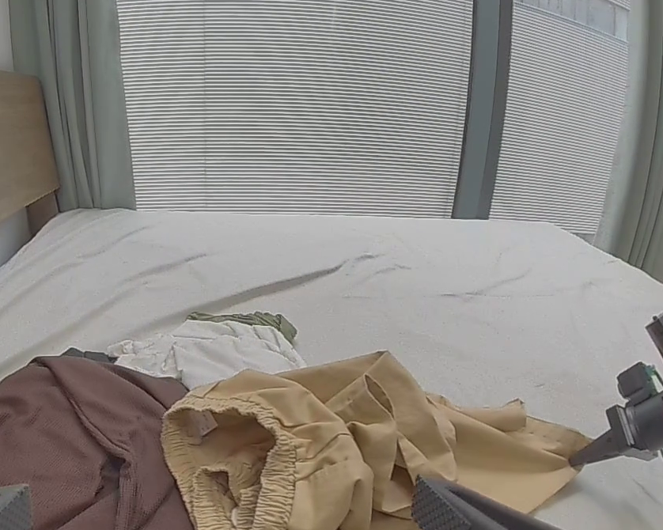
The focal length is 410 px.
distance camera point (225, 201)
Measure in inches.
Maybe 58.8 in.

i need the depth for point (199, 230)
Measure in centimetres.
Somewhere near 113.3 cm.

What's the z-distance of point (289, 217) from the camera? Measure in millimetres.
It's roughly 1375 mm from the lens.

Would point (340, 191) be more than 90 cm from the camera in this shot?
Yes

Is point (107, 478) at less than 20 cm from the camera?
No

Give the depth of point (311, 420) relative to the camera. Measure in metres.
It's 0.353 m away.

